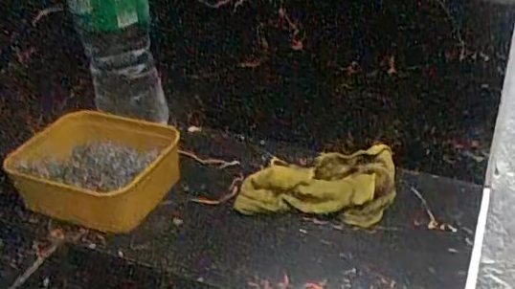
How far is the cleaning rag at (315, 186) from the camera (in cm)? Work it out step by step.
Opposite edges: (240, 186), (396, 186)
Real size ~ 19.6 cm
Size in the image = 396 - 240 = 156 px
Focal length ~ 550 px
Distance = focal length * real size / size in the image = 550 * 19.6 / 156 = 69.1 cm
